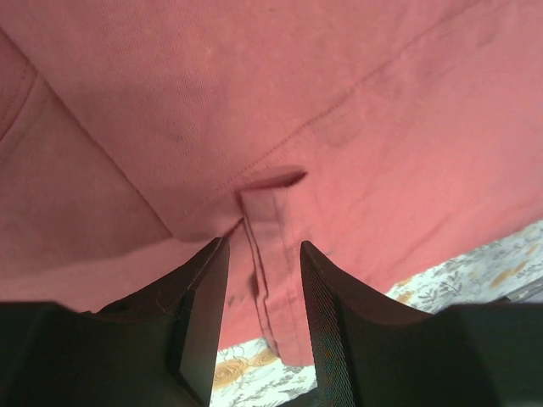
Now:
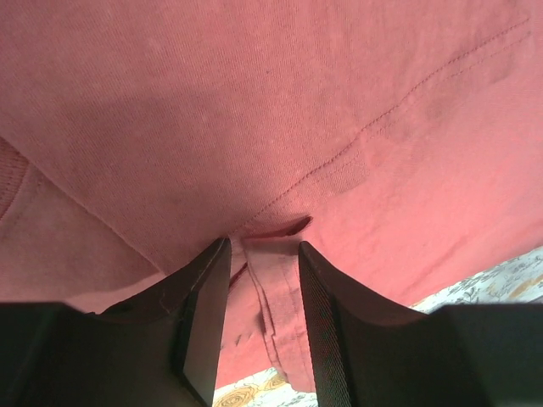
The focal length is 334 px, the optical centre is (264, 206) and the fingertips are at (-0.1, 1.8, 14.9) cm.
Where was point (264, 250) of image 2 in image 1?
[261, 203]
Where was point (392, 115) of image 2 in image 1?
[386, 71]
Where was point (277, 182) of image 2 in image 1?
[275, 129]
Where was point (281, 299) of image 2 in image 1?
[275, 258]
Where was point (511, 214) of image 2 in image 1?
[493, 195]
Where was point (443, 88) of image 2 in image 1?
[433, 48]
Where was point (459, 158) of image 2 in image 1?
[447, 128]
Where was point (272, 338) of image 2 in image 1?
[264, 303]
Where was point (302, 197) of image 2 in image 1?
[299, 149]
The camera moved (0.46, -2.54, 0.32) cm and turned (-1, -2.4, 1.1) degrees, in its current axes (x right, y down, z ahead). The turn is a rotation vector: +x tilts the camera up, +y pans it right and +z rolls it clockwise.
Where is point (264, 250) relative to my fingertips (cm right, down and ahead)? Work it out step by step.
Same point in image 1: (261, 203)
Lens distortion: small
Corrected for the turn = (261, 203) rotated by (1, 2.4, -1.1) degrees = (275, 197)
Disparity in y = 197 - 250 = -53 px
Pixels from centre = 197 - 206 = -9 px
Depth = (focal length * move down - pixels from centre * move ahead) / disparity = (334 * (-2.54) - (-9) * 0.32) / (-53) = (-848.36 - (-2.88)) / (-53) = -845.48 / (-53) = 16.0 cm
Right of the camera = (x - centre x) * depth / focal length = (264 - 264) * 16.0 / 334 = 0.0 cm
Down from the camera = (y - centre y) * depth / focal length = (250 - 206) * 16.0 / 334 = 2.1 cm
From the fingertips = (right, down, depth) - fingertips = (0.0, 2.1, 16.0) - (-0.1, 1.8, 14.9) = (0.1, 0.3, 1.1) cm
Between the fingers? yes
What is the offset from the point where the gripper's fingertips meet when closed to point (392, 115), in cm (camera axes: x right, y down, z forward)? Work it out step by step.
Same point in image 1: (386, 71)
Lens distortion: small
Corrected for the turn = (386, 71) rotated by (1, 2.4, -1.1) degrees = (400, 59)
Disparity in y = 59 - 115 = -56 px
Pixels from centre = 59 - 206 = -147 px
Depth = (focal length * move down - pixels from centre * move ahead) / disparity = (334 * (-2.54) - (-147) * 0.32) / (-56) = (-848.36 - (-47.04)) / (-56) = -801.32 / (-56) = 14.3 cm
Right of the camera = (x - centre x) * depth / focal length = (392 - 264) * 14.3 / 334 = 5.5 cm
Down from the camera = (y - centre y) * depth / focal length = (115 - 206) * 14.3 / 334 = -3.9 cm
From the fingertips = (right, down, depth) - fingertips = (5.5, -3.9, 14.3) - (-0.1, 1.8, 14.9) = (5.6, -5.7, -0.6) cm
Between the fingers? no
